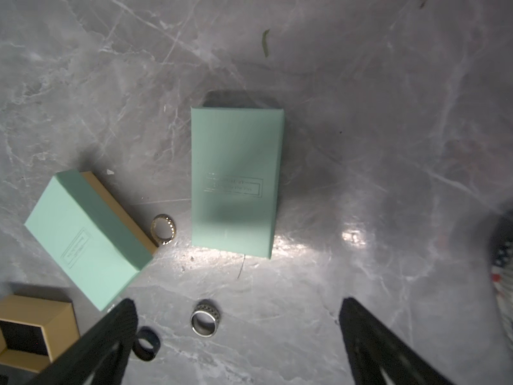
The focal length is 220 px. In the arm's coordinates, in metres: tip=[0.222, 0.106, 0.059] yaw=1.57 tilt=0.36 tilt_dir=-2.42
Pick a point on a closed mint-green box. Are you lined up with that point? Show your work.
Closed mint-green box: pixel (87, 240)
Spot straight below the gripper: (252, 251)
Gap right in the image ≈ -0.105 m
Gap up in the image ≈ 0.008 m
Image right, in the arm's axes = (cos(yaw), sin(yaw)) = (cos(1.57), sin(1.57)) = (0.001, 1.000)
Image up, in the arm's axes = (-sin(yaw), cos(yaw)) = (-1.000, 0.001)
Move = gap right × image right + gap up × image up = -0.105 × (0.001, 1.000) + 0.008 × (-1.000, 0.001) = (-0.008, -0.105) m
Target = tip + move = (0.222, 0.106) + (-0.008, -0.105) = (0.214, 0.001) m
Distance to move = √((-0.008)² + (-0.105)²) = 0.105 m
Lined up (within 0.02 m)? 0.105 ≥ 0.02, so no
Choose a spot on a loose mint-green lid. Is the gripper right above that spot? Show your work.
Loose mint-green lid: pixel (236, 181)
Spot straight below the gripper: (252, 251)
Gap right in the image ≈ -0.008 m
Gap up in the image ≈ 0.047 m
Image right, in the arm's axes = (cos(yaw), sin(yaw)) = (cos(1.57), sin(1.57)) = (0.001, 1.000)
Image up, in the arm's axes = (-sin(yaw), cos(yaw)) = (-1.000, 0.001)
Move = gap right × image right + gap up × image up = -0.008 × (0.001, 1.000) + 0.047 × (-1.000, 0.001) = (-0.047, -0.008) m
Target = tip + move = (0.222, 0.106) + (-0.047, -0.008) = (0.175, 0.098) m
Distance to move = √((-0.047)² + (-0.008)²) = 0.048 m
Lined up (within 0.02 m)? 0.048 ≥ 0.02, so no
